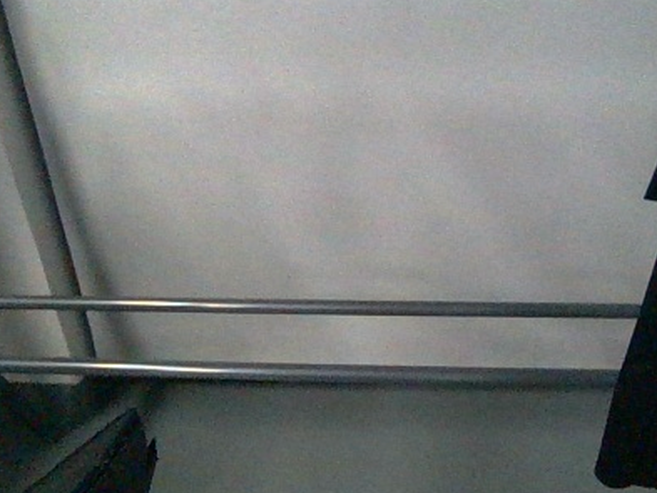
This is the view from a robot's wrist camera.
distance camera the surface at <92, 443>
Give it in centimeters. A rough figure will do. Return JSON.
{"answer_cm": 8}

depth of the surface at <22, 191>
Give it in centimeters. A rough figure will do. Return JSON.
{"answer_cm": 144}

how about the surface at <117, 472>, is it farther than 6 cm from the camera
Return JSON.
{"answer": true}

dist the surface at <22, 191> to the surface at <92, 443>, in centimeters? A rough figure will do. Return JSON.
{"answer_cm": 149}

